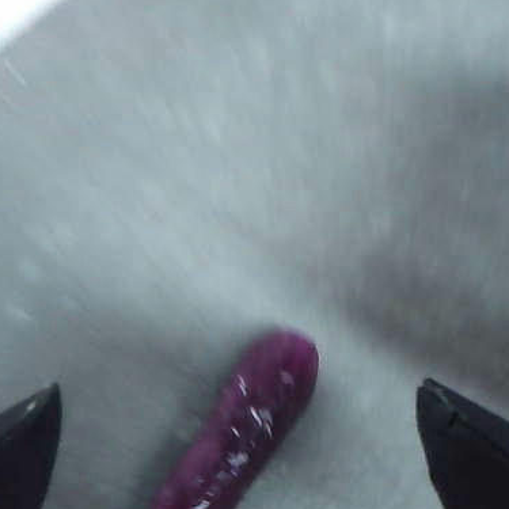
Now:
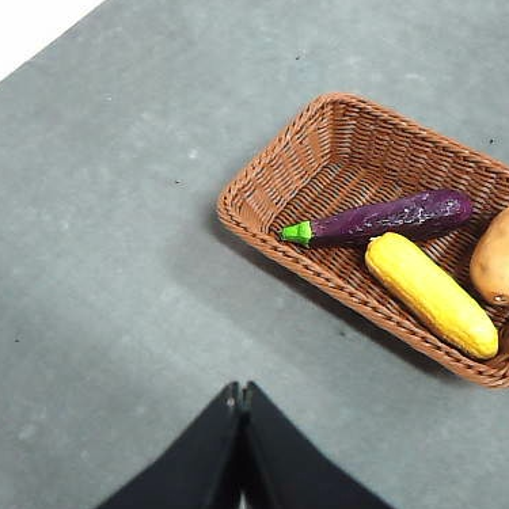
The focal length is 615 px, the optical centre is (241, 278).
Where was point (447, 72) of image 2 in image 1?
out of view
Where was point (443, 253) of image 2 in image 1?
out of view
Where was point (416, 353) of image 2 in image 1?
out of view
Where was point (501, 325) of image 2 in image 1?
out of view
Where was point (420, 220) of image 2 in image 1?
out of view
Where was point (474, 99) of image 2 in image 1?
out of view
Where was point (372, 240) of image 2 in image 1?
out of view
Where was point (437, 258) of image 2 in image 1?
out of view
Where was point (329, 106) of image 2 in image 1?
out of view
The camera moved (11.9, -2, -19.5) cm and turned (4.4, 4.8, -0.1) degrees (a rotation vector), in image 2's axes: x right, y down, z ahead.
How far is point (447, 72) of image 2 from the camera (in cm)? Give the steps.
Match in image 1: out of view, so can't triangulate
Depth: about 71.1 cm
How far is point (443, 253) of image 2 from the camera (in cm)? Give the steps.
Match in image 1: out of view, so can't triangulate
Depth: about 56.5 cm
